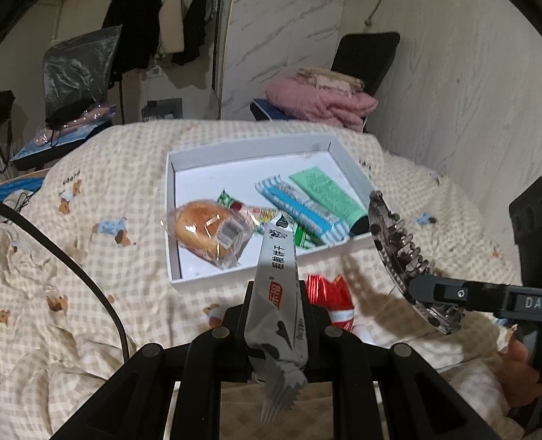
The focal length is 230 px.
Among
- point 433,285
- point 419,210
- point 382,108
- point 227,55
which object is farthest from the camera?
point 227,55

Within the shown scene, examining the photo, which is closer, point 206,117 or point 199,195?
point 199,195

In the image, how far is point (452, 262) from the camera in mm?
323

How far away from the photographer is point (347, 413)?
0.041 meters

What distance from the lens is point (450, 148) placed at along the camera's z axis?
0.566 m

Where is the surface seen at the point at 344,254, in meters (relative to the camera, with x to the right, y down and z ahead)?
(0.088, 0.042, 0.265)

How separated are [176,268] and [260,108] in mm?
857

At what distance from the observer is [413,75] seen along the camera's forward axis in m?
0.642

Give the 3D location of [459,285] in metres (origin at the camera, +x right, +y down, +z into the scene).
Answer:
(0.126, 0.042, 0.110)

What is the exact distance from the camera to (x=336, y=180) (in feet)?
1.114

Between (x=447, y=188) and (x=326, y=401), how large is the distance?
1.968 ft

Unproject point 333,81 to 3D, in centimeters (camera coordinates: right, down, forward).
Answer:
(23.2, -52.0, 72.5)

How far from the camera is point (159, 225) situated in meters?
0.259

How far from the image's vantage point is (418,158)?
722 millimetres

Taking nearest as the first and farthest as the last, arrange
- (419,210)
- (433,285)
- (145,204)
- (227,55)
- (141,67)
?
(433,285) → (145,204) → (419,210) → (227,55) → (141,67)

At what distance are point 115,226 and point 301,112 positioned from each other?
68.4 centimetres

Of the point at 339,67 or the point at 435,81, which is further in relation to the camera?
the point at 339,67

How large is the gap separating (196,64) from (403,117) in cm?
148.9

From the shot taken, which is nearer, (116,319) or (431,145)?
(116,319)

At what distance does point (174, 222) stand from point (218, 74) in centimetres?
137.3

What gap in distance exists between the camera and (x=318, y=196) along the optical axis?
29.7cm

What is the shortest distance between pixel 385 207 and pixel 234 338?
0.455 ft

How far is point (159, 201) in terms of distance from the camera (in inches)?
11.12
